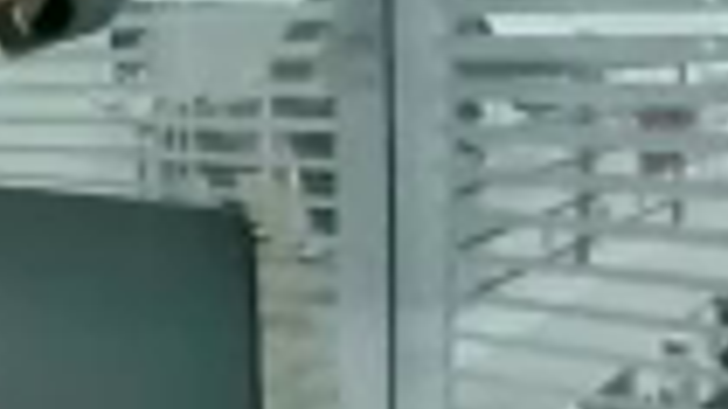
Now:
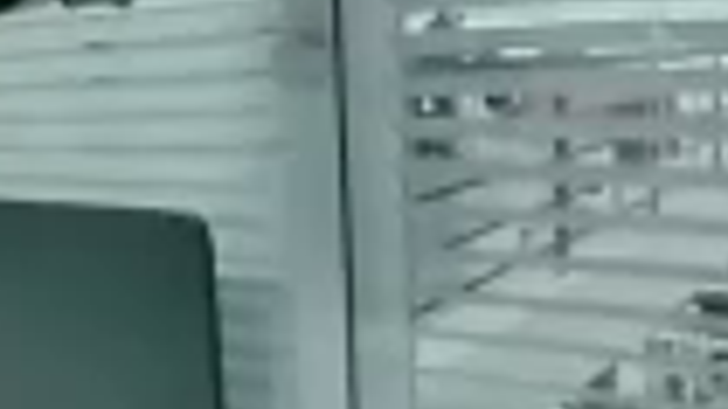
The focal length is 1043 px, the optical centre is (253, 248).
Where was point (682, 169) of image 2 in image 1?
[708, 178]
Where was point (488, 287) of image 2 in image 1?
[506, 289]
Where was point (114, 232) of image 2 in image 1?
[156, 224]
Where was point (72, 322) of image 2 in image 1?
[110, 312]
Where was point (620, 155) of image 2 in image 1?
[645, 163]
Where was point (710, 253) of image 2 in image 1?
out of view
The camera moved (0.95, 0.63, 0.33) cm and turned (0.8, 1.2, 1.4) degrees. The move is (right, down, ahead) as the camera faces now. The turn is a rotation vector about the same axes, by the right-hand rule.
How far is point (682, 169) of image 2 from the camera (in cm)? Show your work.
Match in image 1: (708, 178)
Lens distortion: too large to triangulate
Estimated depth ≈ 46.0 cm
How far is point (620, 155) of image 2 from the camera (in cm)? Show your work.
Match in image 1: (645, 163)
Lens distortion: too large to triangulate
Estimated depth ≈ 47.7 cm
